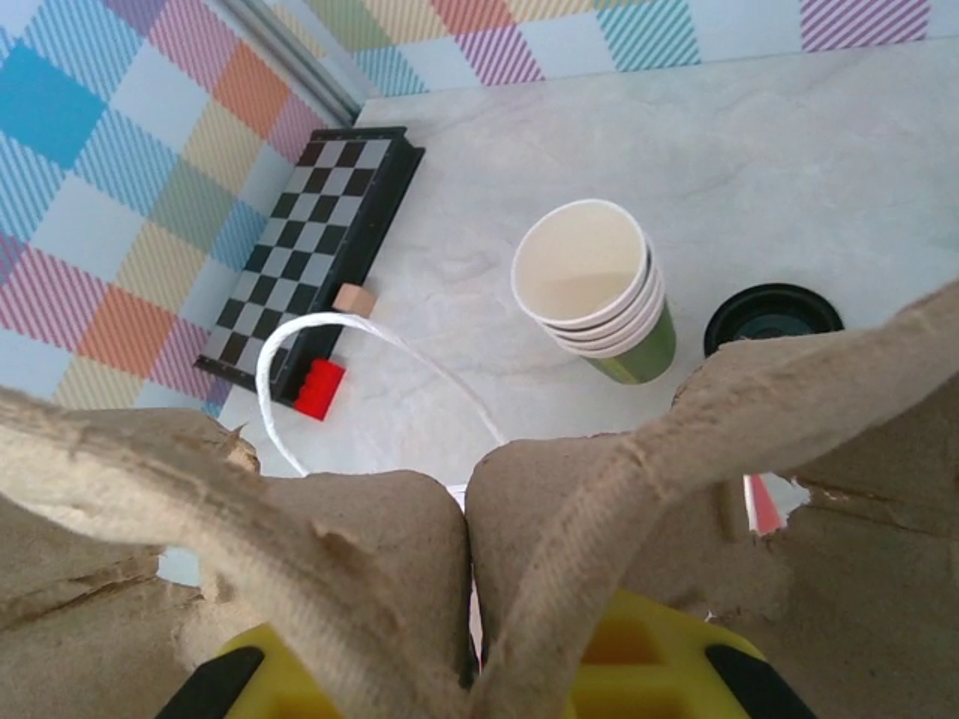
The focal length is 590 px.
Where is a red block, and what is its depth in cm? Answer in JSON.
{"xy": [316, 387], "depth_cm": 64.7}
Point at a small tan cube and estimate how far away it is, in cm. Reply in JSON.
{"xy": [357, 300], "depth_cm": 65.5}
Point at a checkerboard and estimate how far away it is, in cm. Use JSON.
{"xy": [309, 249], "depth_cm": 70.9}
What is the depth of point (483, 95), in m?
0.715
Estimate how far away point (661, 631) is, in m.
0.064
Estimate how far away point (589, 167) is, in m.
0.593
